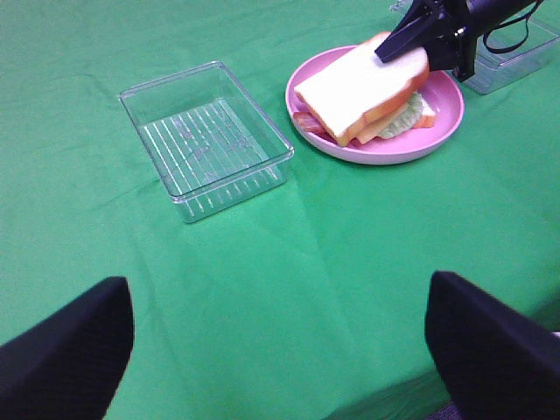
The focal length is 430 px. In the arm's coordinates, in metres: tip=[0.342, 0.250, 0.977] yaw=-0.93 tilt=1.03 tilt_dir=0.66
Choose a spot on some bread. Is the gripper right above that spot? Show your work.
Bread: pixel (359, 89)
Spot straight below the gripper: below the image
Offset right in the image ≈ 0.087 m
Offset up in the image ≈ 0.329 m
Image right, in the arm's axes = (cos(yaw), sin(yaw)) = (cos(-0.93), sin(-0.93)) = (0.598, -0.802)
Image up, in the arm's axes = (-sin(yaw), cos(yaw)) = (0.802, 0.598)
Move = offset right * image right + offset up * image up = 0.087 * (0.598, -0.802) + 0.329 * (0.802, 0.598) = (0.316, 0.127) m
New position = tip + move = (0.342, 0.250) + (0.316, 0.127) = (0.658, 0.377) m
Distance to move = sqrt(0.316^2 + 0.127^2) = 0.341 m
Lined up (within 0.02 m)? 0.341 >= 0.02, so no
